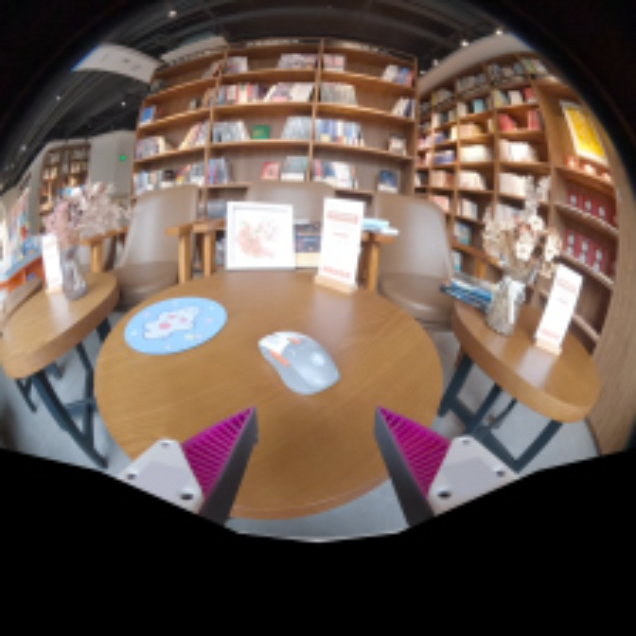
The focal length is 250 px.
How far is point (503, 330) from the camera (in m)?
0.469
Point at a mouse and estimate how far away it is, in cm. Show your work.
Position in the image: (302, 362)
Endpoints: (281, 374), (320, 345)
Size in the image = √((320 - 281)² + (374 - 345)²) = 49 px
True size ≈ 6.1 cm
Distance = focal length × true size / size in the image = 250 × 6.1 / 49 = 31.1 cm
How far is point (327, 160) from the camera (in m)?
1.884
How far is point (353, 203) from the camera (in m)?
0.508
